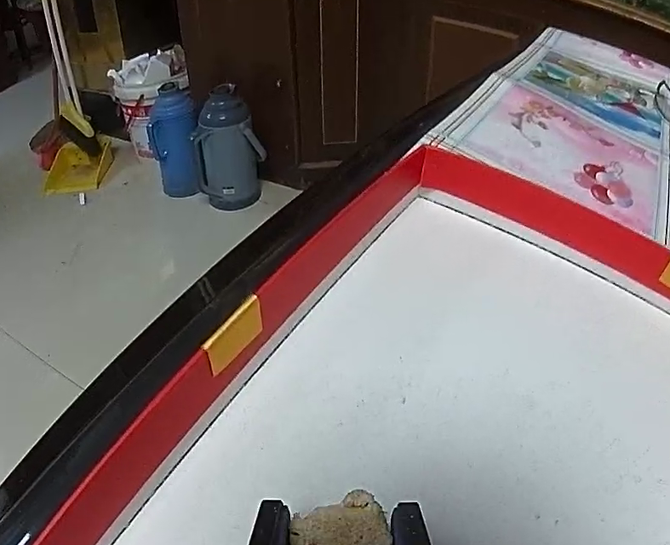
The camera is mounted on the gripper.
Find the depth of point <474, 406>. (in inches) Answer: 6.1
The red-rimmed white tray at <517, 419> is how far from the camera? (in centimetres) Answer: 15.2
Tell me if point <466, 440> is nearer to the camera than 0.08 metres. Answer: no
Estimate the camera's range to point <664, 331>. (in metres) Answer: 0.185
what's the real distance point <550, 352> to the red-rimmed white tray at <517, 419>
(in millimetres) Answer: 34
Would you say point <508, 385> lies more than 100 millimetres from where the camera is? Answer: yes
